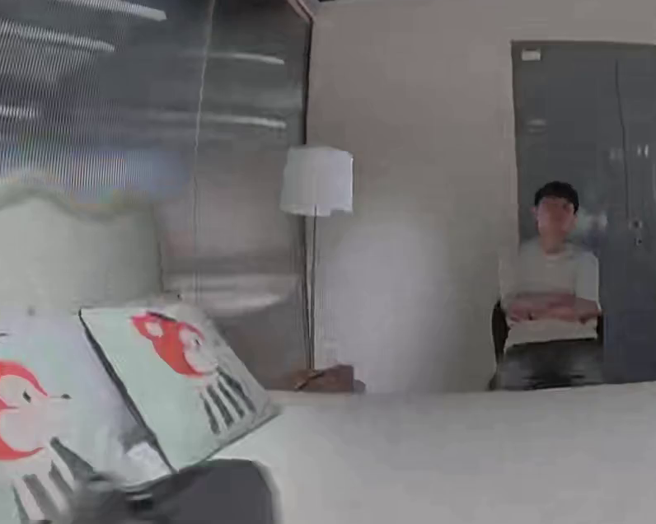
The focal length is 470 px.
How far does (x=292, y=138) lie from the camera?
2926mm

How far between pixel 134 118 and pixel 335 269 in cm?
165.8

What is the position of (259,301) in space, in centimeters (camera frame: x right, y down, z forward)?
(-36.1, 19.8, 245.1)

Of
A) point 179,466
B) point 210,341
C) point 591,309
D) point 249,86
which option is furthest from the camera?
point 249,86

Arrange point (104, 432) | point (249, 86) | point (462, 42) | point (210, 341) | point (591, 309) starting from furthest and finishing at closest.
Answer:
1. point (462, 42)
2. point (249, 86)
3. point (591, 309)
4. point (210, 341)
5. point (104, 432)

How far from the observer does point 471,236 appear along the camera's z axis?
272.0 centimetres

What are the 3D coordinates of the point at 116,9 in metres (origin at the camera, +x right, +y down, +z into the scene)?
(-0.796, -0.823, 1.414)

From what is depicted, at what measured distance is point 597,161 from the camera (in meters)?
2.49

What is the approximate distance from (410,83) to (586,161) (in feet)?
4.08

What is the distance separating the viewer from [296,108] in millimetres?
2975

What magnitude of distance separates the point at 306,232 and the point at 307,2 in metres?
1.57

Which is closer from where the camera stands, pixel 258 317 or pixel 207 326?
pixel 207 326

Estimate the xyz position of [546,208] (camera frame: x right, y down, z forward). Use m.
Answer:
(0.885, -0.226, 1.758)

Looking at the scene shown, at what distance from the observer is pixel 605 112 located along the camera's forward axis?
246.7 cm

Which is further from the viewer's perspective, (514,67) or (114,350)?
(514,67)

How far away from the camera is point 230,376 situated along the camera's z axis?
1.14 meters

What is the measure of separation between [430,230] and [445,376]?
90.1 centimetres

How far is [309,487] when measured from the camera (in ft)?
2.61

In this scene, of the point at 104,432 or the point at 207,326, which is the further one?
the point at 207,326

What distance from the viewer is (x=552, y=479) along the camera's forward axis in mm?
676

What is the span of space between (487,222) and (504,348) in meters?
1.13

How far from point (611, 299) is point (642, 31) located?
1.86m

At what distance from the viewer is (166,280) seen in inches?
66.29
